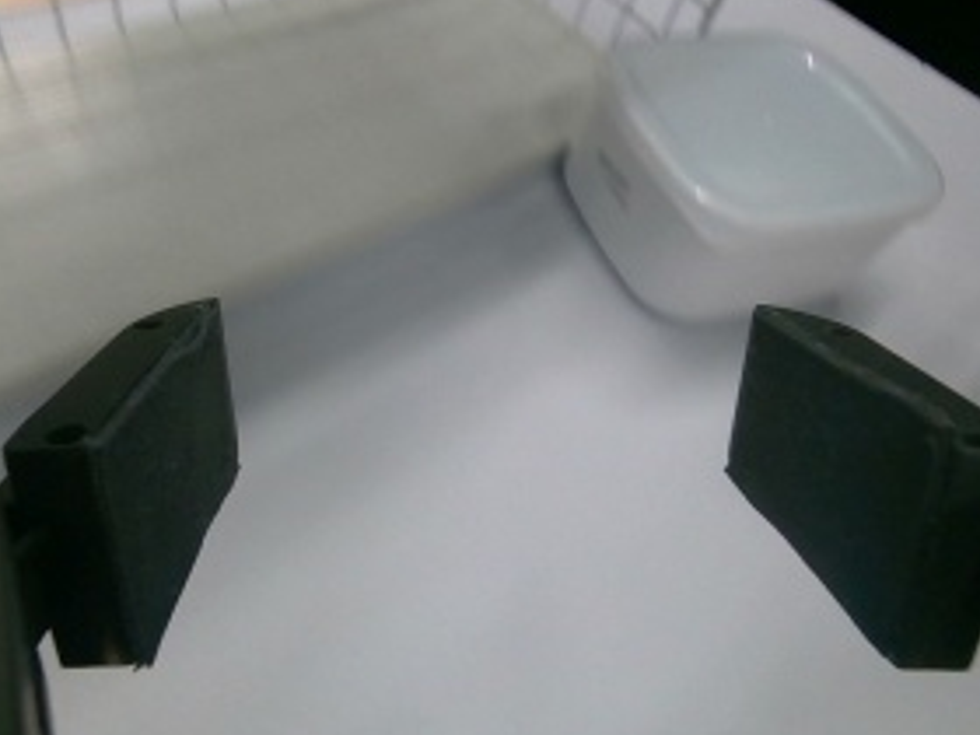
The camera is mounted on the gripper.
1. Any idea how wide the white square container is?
about 13.5 centimetres
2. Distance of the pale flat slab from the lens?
about 29.4 centimetres
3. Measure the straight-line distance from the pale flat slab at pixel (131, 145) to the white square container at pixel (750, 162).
about 23.4 centimetres
